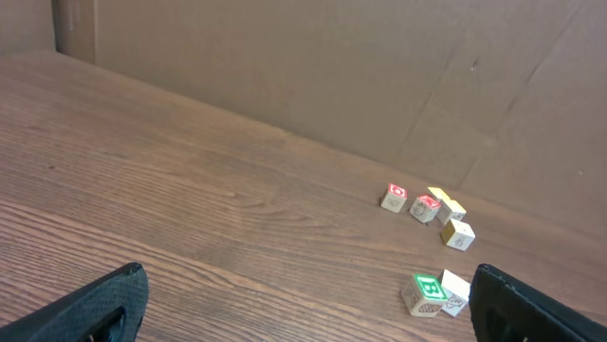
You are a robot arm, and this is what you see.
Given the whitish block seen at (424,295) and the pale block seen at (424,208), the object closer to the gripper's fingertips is the whitish block.
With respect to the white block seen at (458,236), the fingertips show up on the left side of the frame.
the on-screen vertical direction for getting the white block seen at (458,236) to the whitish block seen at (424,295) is down
